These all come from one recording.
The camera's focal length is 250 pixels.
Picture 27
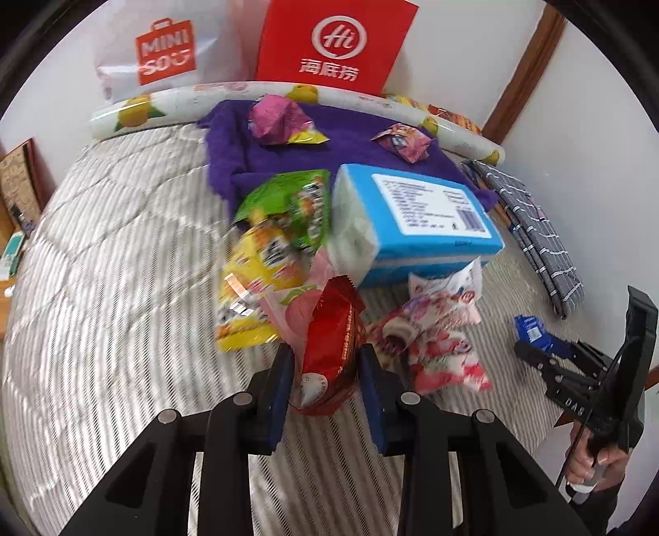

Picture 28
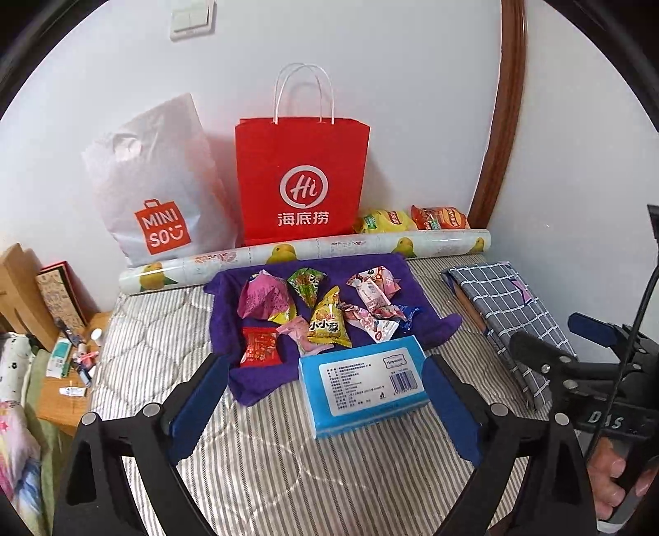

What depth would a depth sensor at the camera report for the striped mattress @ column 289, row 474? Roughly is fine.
0.23 metres.
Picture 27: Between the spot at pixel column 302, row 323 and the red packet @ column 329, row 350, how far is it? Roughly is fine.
0.02 metres.
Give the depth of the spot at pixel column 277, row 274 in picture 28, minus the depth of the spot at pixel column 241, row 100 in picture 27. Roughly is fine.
0.18 metres.
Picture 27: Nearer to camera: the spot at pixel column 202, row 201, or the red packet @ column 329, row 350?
The red packet @ column 329, row 350.
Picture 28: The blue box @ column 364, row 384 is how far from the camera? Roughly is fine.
0.27 metres.
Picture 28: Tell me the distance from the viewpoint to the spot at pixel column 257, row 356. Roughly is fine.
0.32 metres.
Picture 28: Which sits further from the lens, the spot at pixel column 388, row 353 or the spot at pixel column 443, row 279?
The spot at pixel column 443, row 279.
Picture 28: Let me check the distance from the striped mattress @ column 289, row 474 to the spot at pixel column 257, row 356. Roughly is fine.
0.16 metres.
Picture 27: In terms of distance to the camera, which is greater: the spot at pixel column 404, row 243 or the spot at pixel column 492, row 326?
The spot at pixel column 492, row 326.
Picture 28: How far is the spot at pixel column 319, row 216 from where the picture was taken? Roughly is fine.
0.47 metres.
